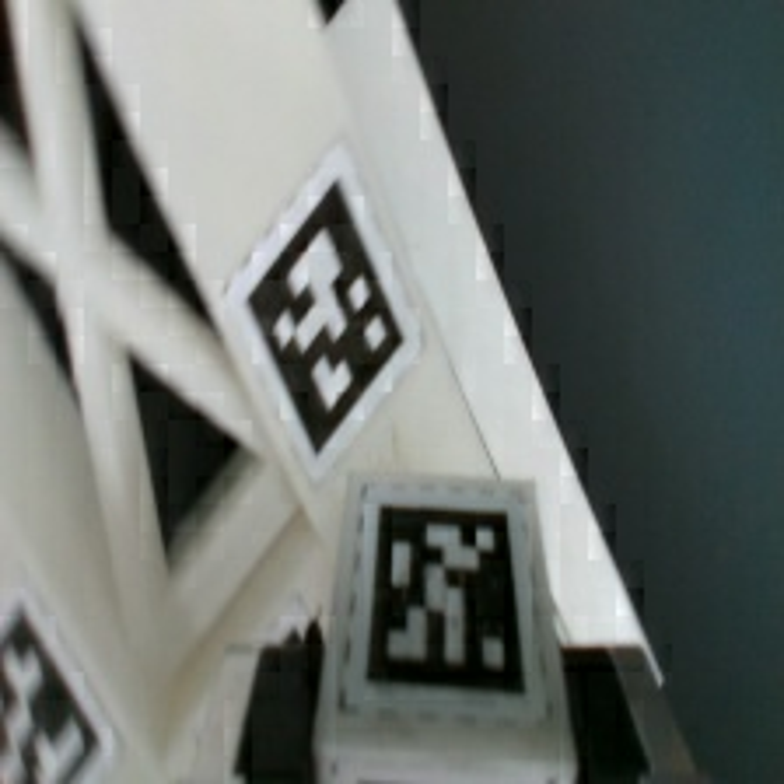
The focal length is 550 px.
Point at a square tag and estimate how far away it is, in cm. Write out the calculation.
Position in the image: (327, 323)
Endpoints: (250, 346), (399, 284)
Span in the image = √((399 - 250)² + (346 - 284)²) = 161 px
True span ≈ 3.0 cm
Distance = focal length × true span / span in the image = 550 × 3.0 / 161 = 10.2 cm
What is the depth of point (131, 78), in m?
0.099
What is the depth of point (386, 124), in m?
0.162
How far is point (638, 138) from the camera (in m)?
0.198
